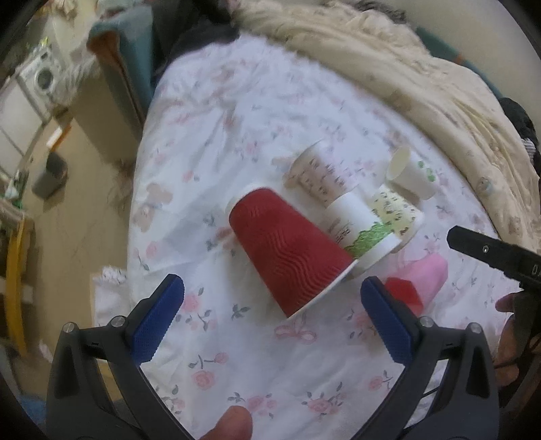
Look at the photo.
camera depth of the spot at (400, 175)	27.1 cm
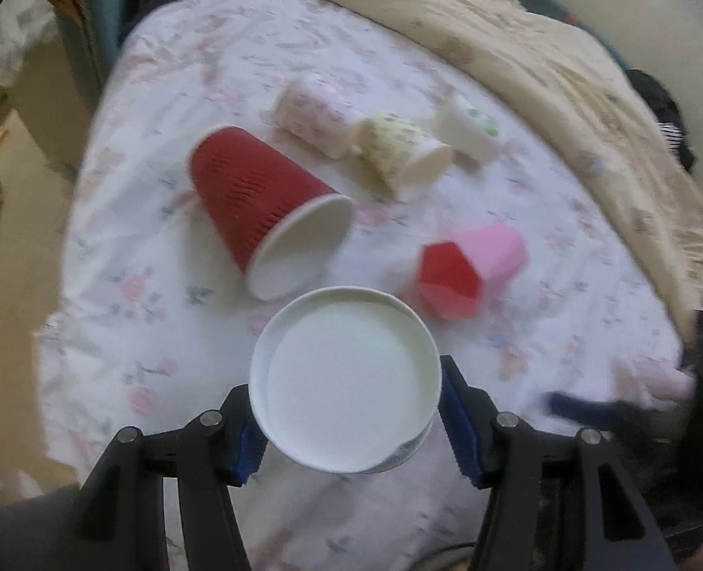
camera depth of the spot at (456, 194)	30.3 cm
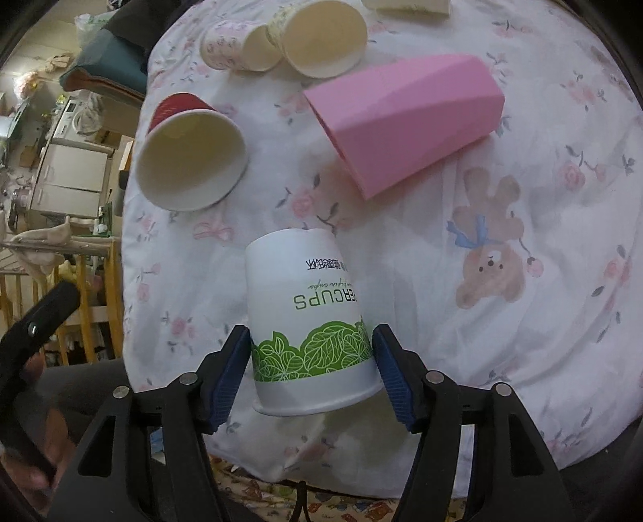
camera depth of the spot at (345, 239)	15.0 cm
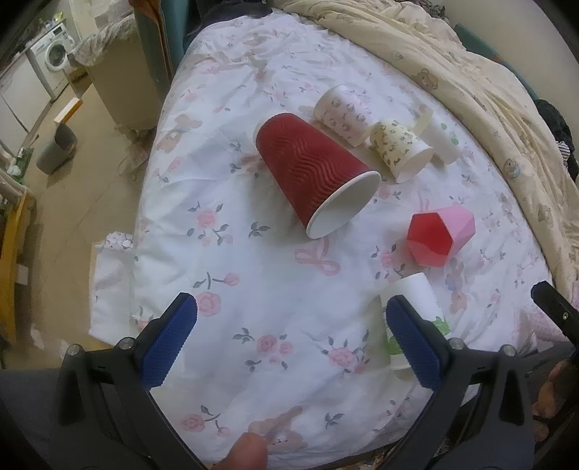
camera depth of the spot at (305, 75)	33.0 cm
